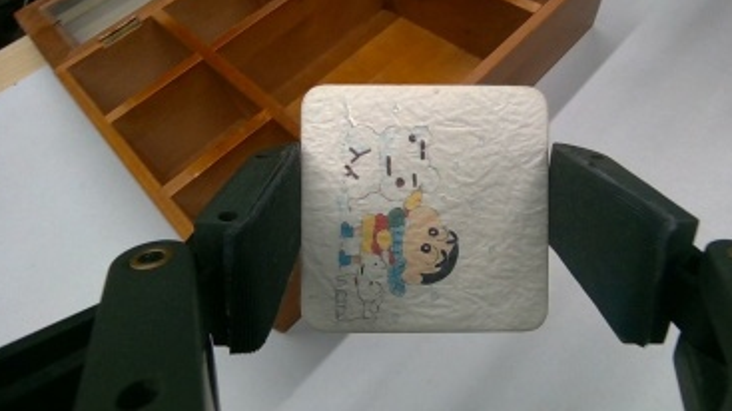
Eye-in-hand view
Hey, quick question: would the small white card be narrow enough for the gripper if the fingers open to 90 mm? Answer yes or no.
Yes
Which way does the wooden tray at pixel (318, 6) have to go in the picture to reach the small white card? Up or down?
down
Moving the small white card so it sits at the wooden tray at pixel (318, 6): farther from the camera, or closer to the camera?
farther
